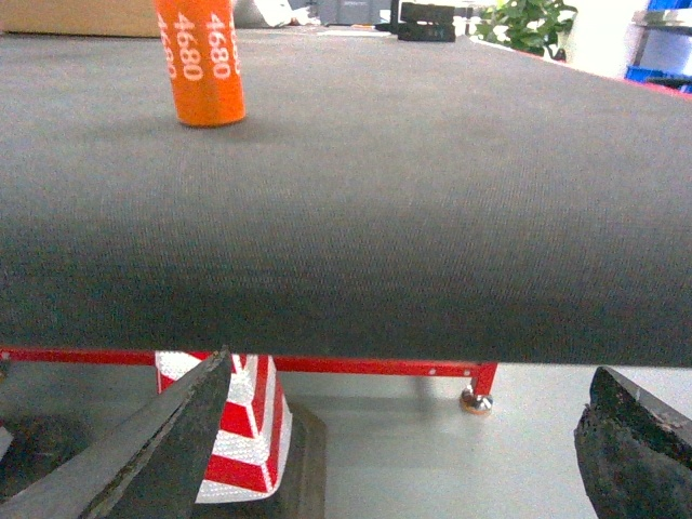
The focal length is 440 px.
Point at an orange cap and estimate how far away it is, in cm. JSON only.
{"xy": [198, 31], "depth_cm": 24.1}
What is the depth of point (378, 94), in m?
0.386
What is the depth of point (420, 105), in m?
0.355
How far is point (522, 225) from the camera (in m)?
0.177
